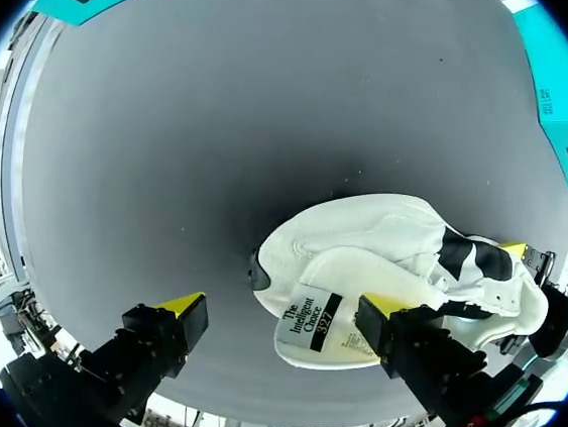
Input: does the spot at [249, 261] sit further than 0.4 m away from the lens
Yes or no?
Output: No.
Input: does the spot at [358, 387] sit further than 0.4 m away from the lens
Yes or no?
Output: No.
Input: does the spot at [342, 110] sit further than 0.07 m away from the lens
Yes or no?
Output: Yes.
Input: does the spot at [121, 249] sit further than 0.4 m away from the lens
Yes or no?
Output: No.
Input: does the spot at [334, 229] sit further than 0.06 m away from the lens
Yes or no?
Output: Yes.
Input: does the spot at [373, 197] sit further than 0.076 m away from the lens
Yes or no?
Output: Yes.
